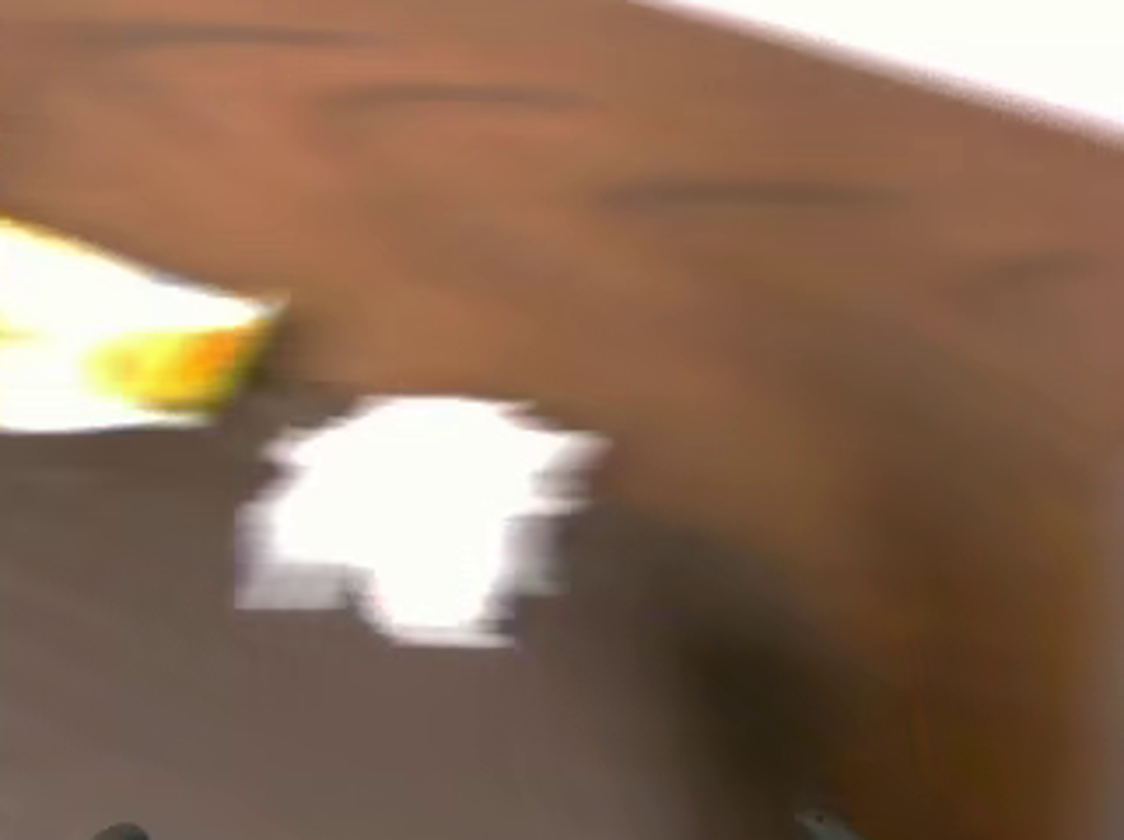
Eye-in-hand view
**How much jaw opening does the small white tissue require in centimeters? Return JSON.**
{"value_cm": 8.5}

